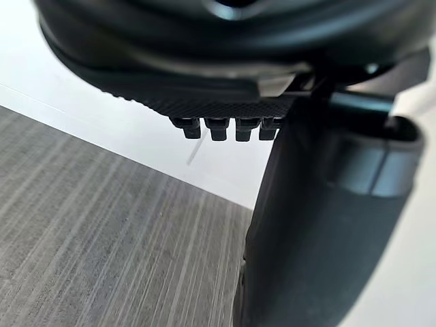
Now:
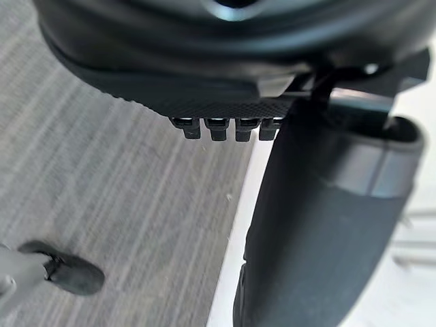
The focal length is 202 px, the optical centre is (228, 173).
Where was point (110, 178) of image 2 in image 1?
[124, 291]
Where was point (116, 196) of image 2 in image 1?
[130, 313]
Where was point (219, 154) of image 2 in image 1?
[230, 244]
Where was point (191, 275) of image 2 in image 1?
out of view
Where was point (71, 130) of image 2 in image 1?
[88, 244]
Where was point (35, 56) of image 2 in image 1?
[59, 177]
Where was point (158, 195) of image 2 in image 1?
[173, 304]
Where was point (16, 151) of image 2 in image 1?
[31, 275]
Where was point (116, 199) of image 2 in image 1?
[129, 317]
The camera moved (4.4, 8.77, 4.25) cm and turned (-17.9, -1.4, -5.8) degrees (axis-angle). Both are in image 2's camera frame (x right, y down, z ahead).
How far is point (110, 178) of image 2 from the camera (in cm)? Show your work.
In image 1: (124, 291)
Lens distortion: small
With the camera's turn undone = (124, 291) rotated by (17.9, 1.4, 5.8) degrees = (134, 208)
Parallax in y = 208 - 178 = 30 px
Pixels from centre = 208 - 173 = 35 px
Depth = (focal length * move down - pixels from centre * move ahead) / parallax = (202 * 8.77 - 35 * 4.25) / 30 = (1771.54 - 148.75) / 30 = 1622.79 / 30 = 54.1 cm
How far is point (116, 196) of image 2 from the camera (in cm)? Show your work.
In image 1: (130, 313)
Lens distortion: small
With the camera's turn undone = (130, 313) rotated by (17.9, 1.4, 5.8) degrees = (140, 225)
Parallax in y = 225 - 196 = 29 px
Pixels from centre = 225 - 173 = 52 px
Depth = (focal length * move down - pixels from centre * move ahead) / parallax = (202 * 8.77 - 52 * 4.25) / 29 = (1771.54 - 221) / 29 = 1550.54 / 29 = 53.5 cm
